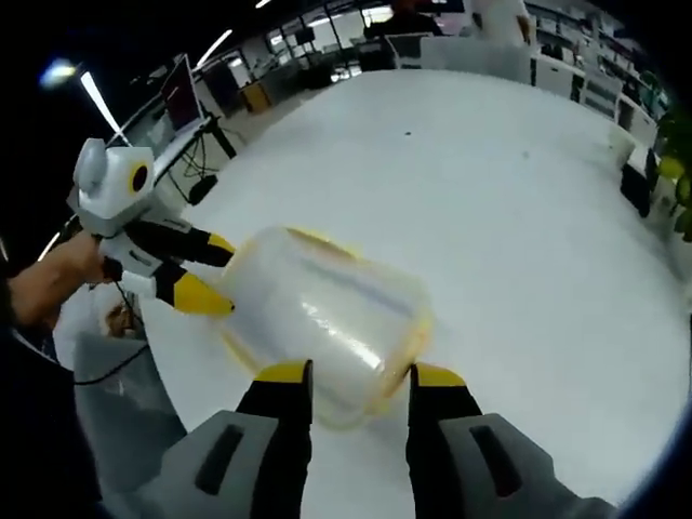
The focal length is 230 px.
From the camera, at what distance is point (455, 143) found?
31.2 cm

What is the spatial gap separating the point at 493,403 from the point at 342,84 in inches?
39.93

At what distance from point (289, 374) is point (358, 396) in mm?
92

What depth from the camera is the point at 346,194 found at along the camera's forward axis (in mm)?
307

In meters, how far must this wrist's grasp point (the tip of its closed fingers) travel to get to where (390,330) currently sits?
0.051

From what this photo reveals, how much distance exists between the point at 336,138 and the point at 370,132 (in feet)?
0.229

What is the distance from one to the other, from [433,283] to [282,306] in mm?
140

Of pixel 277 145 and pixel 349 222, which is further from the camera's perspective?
pixel 277 145

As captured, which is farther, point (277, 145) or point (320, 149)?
point (277, 145)

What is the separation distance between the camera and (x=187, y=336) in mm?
258

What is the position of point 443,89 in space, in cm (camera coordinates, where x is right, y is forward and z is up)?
(24.5, 46.5, 48.2)

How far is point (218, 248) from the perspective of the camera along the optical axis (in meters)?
0.195

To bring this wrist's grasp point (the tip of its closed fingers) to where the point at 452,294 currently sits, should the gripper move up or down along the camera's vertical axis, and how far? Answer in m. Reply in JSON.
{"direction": "up", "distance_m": 0.026}

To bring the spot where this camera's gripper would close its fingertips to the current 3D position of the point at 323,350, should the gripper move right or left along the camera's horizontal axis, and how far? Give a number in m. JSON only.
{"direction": "left", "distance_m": 0.037}

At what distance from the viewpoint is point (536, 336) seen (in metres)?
0.149

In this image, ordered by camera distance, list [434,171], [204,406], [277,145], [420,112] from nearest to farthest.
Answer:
[204,406], [434,171], [420,112], [277,145]

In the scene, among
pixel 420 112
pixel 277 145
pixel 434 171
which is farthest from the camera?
pixel 277 145

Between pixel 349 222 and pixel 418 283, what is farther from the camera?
pixel 349 222

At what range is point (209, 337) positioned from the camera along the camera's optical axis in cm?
24.6

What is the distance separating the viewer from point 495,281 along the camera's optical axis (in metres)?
0.188

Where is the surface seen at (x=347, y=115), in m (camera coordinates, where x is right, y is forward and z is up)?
(-0.019, 0.478, 0.363)

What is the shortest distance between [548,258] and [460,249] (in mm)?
105

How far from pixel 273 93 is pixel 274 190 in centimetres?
485.1

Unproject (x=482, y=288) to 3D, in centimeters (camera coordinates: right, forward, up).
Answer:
(11.9, 18.9, -2.4)

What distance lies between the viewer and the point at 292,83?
3.682 metres

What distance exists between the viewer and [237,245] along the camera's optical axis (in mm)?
321

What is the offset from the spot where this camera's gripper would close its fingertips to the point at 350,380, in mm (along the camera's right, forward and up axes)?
(-15, 33, -35)
